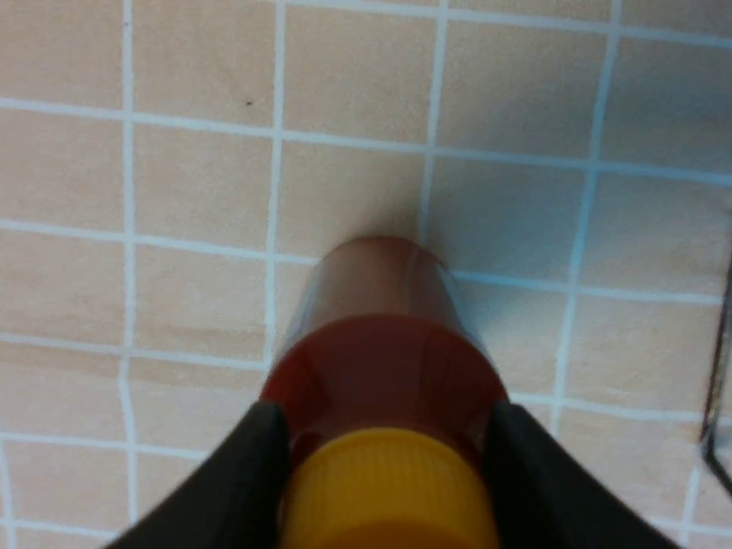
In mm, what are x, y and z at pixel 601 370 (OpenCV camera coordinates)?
(75, 31, 219)

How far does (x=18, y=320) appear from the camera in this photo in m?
0.238

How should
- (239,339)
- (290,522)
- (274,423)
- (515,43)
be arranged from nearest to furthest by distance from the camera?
(290,522)
(274,423)
(515,43)
(239,339)

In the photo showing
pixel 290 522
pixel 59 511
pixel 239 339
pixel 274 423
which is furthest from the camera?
pixel 59 511

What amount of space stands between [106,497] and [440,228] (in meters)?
0.156

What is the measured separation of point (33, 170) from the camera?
0.742ft

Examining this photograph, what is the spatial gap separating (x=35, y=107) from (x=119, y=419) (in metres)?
0.108

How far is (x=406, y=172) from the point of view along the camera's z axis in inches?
8.38

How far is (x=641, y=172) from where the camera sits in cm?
20.5

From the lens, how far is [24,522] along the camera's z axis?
257mm

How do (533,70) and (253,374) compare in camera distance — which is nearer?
(533,70)

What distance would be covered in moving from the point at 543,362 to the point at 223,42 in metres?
0.141

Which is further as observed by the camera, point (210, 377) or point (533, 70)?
point (210, 377)

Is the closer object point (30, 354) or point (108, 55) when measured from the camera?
point (108, 55)

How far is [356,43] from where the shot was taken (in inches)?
8.12

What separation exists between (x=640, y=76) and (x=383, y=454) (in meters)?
0.158

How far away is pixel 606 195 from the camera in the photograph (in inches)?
8.17

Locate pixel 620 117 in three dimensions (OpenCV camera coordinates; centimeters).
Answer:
(7.5, -4.6, 20.2)

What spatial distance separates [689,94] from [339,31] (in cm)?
10.3

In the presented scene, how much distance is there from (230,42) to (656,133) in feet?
0.425

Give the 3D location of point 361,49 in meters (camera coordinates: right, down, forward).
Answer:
(-0.001, -0.067, 0.206)

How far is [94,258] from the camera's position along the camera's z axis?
0.231m

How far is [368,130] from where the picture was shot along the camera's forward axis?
0.211 metres
